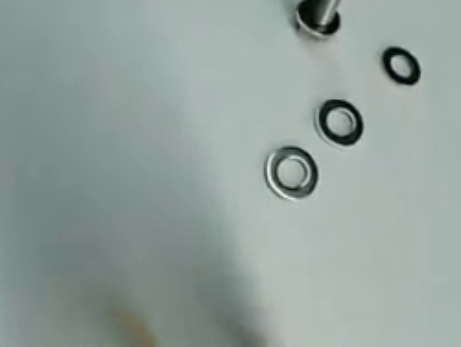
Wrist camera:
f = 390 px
Viewing this photo upside down, on which side of the small black washer at (391, 54) does the small silver washer at (288, 152) appear: right or left?
[A] right
[B] left
=> A
To widen the gap between the small black washer at (391, 54) and the small silver washer at (288, 152) by moving only the small black washer at (391, 54), should it be shoved left or right in the image?
[A] right
[B] left
=> A
